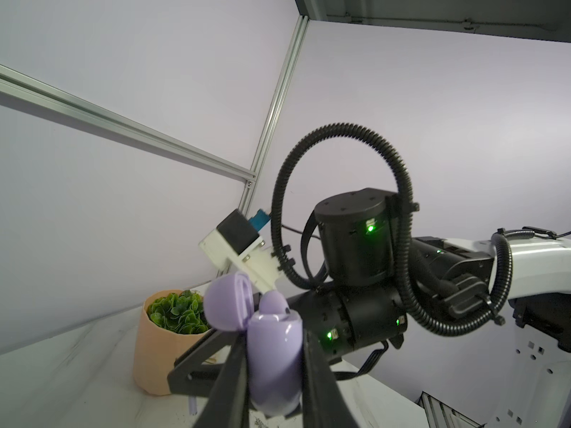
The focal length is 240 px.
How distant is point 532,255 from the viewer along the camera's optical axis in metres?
0.25

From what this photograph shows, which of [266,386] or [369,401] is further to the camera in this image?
[369,401]

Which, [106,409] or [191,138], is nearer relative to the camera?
[106,409]

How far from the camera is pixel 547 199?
62.6 cm

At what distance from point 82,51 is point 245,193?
59.0 centimetres

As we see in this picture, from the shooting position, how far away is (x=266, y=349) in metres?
0.08

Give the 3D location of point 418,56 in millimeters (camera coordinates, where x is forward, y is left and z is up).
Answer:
(724, -393, 439)

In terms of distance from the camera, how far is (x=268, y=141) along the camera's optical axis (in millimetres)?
880

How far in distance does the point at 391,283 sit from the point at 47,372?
523 millimetres

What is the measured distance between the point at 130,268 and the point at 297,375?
0.61 metres

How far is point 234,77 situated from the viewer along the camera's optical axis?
653 millimetres

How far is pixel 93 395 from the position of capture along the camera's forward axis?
36.7cm

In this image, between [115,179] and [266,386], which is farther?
[115,179]

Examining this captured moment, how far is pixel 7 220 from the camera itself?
1.122ft

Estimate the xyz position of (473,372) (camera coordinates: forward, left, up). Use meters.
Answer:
(0.678, -0.507, -0.401)

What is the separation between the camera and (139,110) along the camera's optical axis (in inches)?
17.99

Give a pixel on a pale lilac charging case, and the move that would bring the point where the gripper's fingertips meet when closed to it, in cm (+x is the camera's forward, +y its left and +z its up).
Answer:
(276, 363), offset (-1.5, -0.1, 0.4)

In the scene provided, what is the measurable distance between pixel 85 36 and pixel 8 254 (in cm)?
33.5
